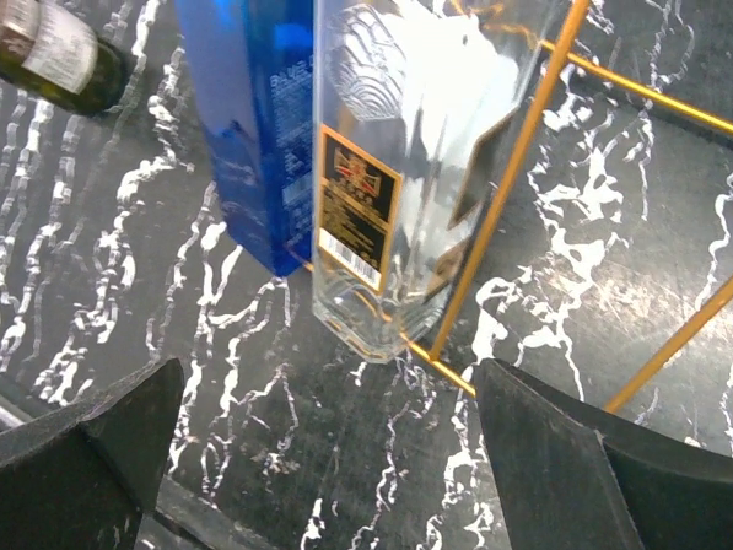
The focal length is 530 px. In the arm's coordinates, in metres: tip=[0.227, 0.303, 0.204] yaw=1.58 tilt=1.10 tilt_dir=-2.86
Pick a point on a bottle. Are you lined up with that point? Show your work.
Bottle: at (17, 37)
Going straight down, the gripper lands at: (457, 375)
Error right in the picture ≈ -0.288 m
Error up in the picture ≈ 0.246 m
Picture right, in the arm's axes = (cos(yaw), sin(yaw)) = (cos(1.58), sin(1.58)) = (-0.009, 1.000)
Picture up, in the arm's axes = (-sin(yaw), cos(yaw)) = (-1.000, -0.009)
Move = error right × picture right + error up × picture up = -0.288 × (-0.009, 1.000) + 0.246 × (-1.000, -0.009) = (-0.243, -0.290) m
Target = tip + move = (0.227, 0.303) + (-0.243, -0.290) = (-0.016, 0.013) m
Distance to move = √((-0.243)² + (-0.290)²) = 0.378 m
Lined up (within 0.02 m)? 0.378 ≥ 0.02, so no
